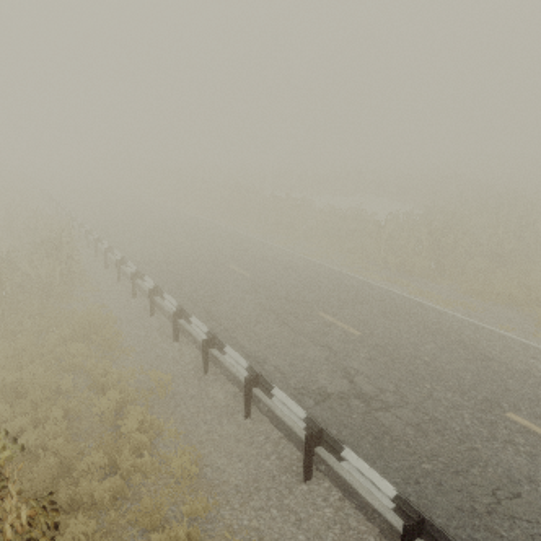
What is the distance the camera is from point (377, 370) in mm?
11705

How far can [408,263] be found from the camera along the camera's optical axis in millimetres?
20337

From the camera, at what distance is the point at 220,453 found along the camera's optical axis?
8.81m

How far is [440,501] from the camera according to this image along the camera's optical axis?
7.83 metres

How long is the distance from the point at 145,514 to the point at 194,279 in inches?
460

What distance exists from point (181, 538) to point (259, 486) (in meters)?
1.83

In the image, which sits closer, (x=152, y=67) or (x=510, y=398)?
(x=510, y=398)

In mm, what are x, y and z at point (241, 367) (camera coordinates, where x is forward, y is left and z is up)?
(10581, 627, -1980)

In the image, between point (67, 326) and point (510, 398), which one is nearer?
point (510, 398)

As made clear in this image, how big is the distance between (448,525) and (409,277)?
1320 cm

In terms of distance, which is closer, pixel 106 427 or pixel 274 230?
pixel 106 427

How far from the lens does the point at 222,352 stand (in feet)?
37.0

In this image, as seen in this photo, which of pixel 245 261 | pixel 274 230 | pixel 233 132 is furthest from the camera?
pixel 233 132

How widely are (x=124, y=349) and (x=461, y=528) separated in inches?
318

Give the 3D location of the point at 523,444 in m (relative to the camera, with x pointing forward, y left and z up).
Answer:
(9.32, -4.04, -2.87)

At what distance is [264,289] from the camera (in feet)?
56.1

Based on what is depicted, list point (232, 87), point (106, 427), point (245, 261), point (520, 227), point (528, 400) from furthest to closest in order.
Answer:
point (232, 87) → point (520, 227) → point (245, 261) → point (528, 400) → point (106, 427)

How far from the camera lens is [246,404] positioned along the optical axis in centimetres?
986
